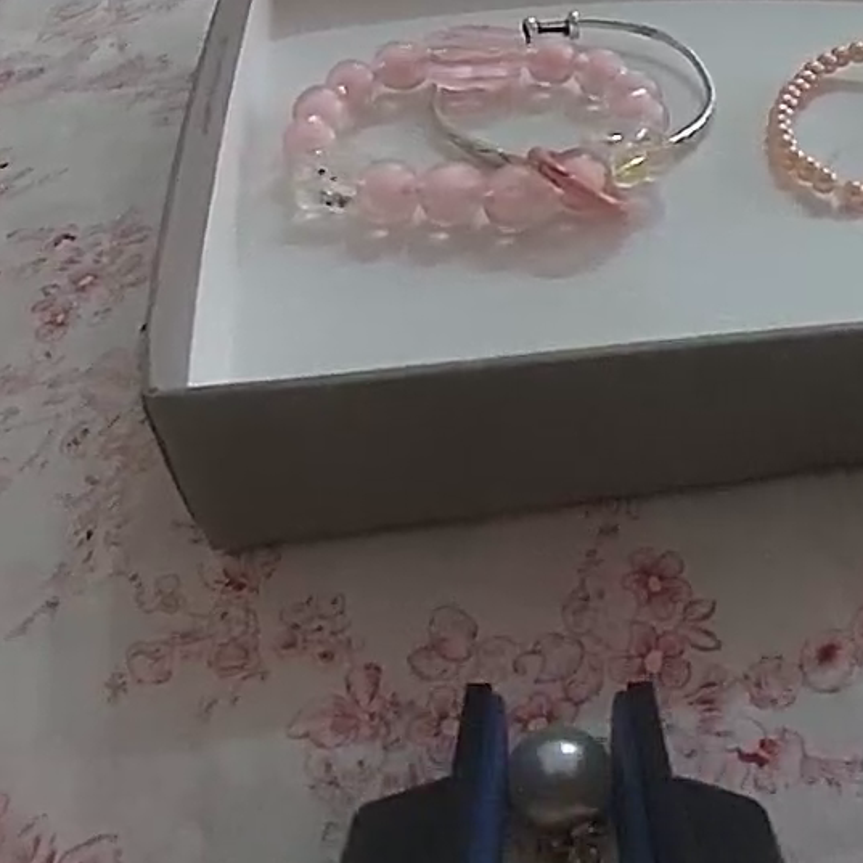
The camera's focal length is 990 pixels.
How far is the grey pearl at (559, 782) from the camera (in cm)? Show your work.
True span: about 1.3 cm
Edges: (559, 728), (559, 828)
Span in pixels = 828 - 728 = 100 px
Distance = focal length * true span / span in pixels = 990 * 1.3 / 100 = 12.9 cm
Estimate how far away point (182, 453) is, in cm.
12.8
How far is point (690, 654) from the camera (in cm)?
13.8
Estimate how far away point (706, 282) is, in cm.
18.7
